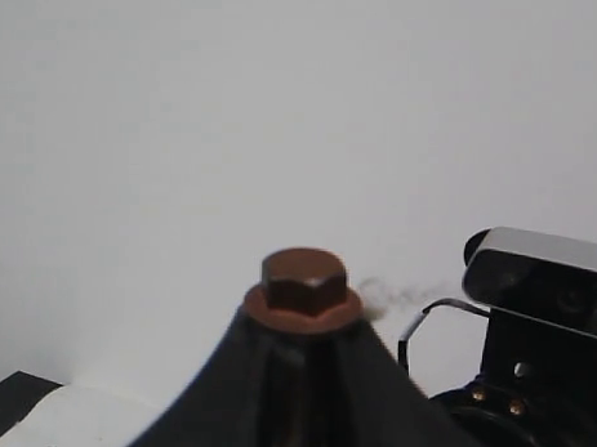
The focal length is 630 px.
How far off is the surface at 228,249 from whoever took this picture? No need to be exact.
0.66 m.
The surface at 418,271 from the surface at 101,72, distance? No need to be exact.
0.37 m.
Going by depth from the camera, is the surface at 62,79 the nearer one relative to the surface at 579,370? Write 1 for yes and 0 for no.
0
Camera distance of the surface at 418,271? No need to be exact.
0.61 m.
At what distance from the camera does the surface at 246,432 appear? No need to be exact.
0.08 m.
